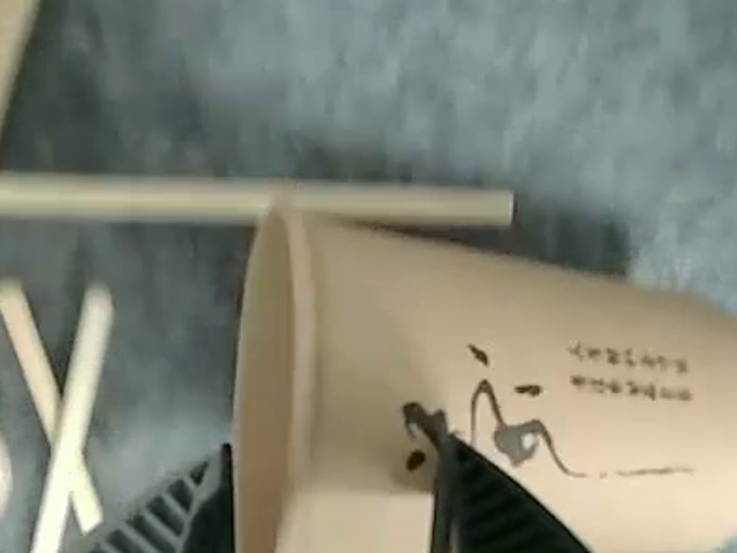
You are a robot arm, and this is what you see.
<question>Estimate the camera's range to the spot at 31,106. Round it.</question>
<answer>7 inches.</answer>
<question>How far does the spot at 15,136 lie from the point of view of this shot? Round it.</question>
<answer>7 inches.</answer>
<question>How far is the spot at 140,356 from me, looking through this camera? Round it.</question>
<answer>7 inches.</answer>
